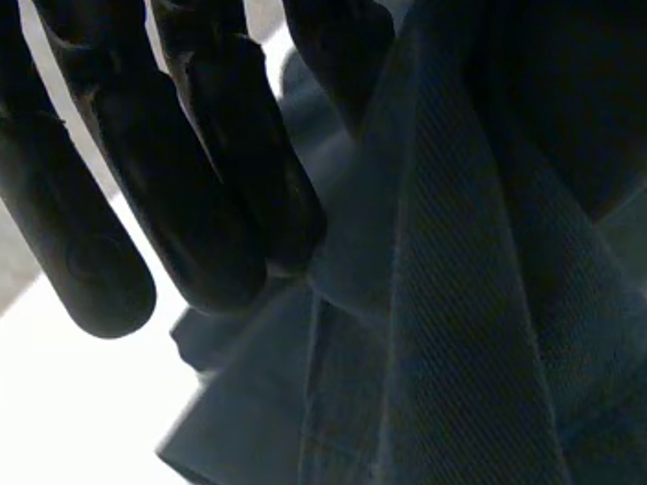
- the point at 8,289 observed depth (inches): 25
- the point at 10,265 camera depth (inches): 25
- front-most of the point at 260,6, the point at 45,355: point at 45,355
